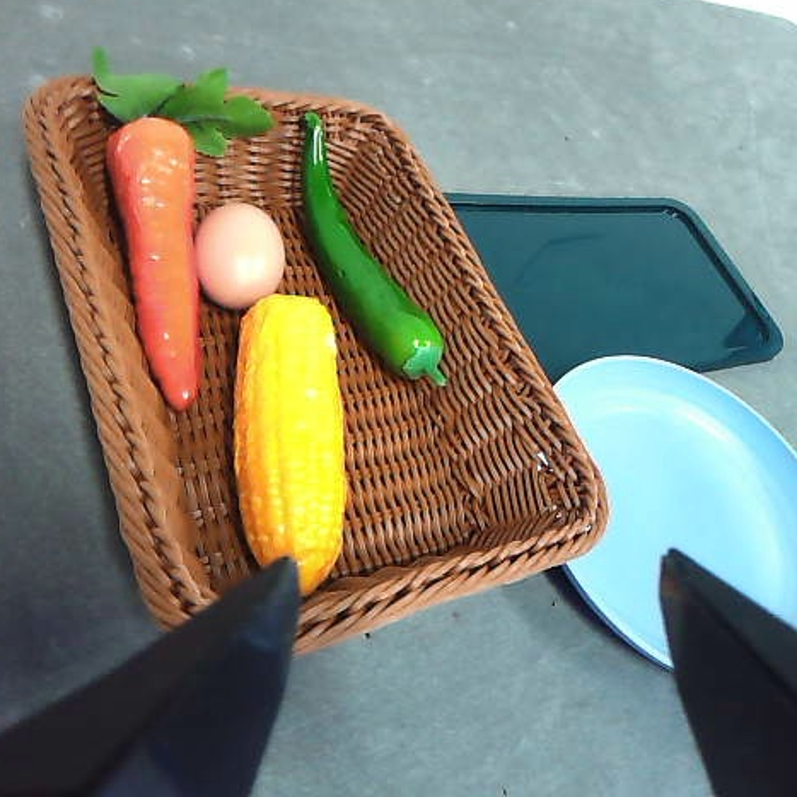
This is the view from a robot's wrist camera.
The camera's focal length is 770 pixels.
Q: With y measured downward from the top of the image, whose center has the higher y number, the green pepper at (364, 284) or the orange-yellow corn?
A: the orange-yellow corn
Q: If each object's y is its pixel distance from the top edge of the image, which is farther from zero, the green pepper at (364, 284) or the orange-yellow corn?
A: the orange-yellow corn
Q: One statement says the red-orange carrot is right of the image centre; another says it is left. Which should be rejected, the second or the first?
A: the first
Q: Which of the red-orange carrot or the green pepper at (364, 284) could be slid right, as the camera sees it, without getting any closer to the other?
A: the green pepper
Q: On which side of the orange-yellow corn, left or right as the camera sees it, should a brace go so it doesn't tip when the gripper pulls it sideways?
A: right
